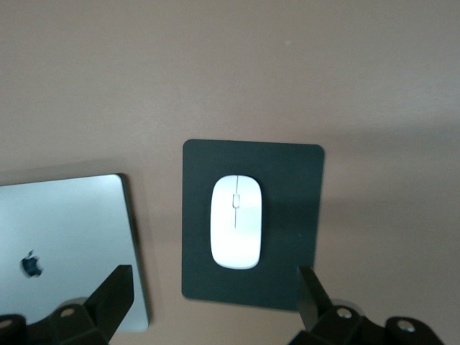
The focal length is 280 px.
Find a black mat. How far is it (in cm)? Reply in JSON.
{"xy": [287, 172], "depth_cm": 32.0}
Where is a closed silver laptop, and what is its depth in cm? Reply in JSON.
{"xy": [65, 237], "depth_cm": 35.7}
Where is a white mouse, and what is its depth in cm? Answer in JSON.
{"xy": [236, 221], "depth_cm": 31.7}
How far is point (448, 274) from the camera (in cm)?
31.9
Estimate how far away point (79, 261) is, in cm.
36.0
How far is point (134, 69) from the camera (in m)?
0.322
